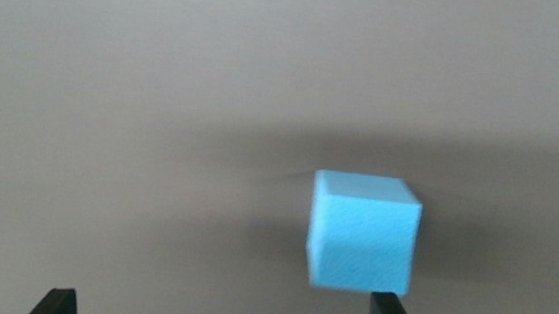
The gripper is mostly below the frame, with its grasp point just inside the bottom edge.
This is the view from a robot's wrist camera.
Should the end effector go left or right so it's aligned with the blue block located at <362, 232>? right
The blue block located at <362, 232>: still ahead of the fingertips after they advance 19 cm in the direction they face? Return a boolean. false
